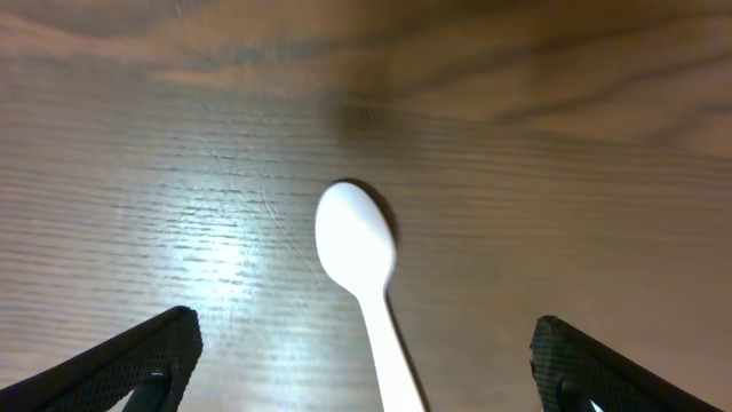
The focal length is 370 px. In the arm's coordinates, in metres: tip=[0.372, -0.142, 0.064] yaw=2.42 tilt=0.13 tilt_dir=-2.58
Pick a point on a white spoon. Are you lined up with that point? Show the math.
White spoon: at (355, 240)
Going straight down, the gripper lands at: (357, 235)
Error right in the image ≈ -0.002 m
Error up in the image ≈ -0.003 m
Image right, in the arm's axes = (cos(yaw), sin(yaw)) = (cos(2.42), sin(2.42)) = (-0.751, 0.661)
Image up, in the arm's axes = (-sin(yaw), cos(yaw)) = (-0.661, -0.751)
Move = error right * image right + error up * image up = -0.002 * (-0.751, 0.661) + (-0.003) * (-0.661, -0.751) = (0.003, 0.001) m
Goal = tip + move = (0.372, -0.142) + (0.003, 0.001) = (0.375, -0.141) m
Length of the move = sqrt(0.003^2 + 0.001^2) = 0.003 m
Lined up (within 0.02 m)? 0.003 < 0.02, so yes
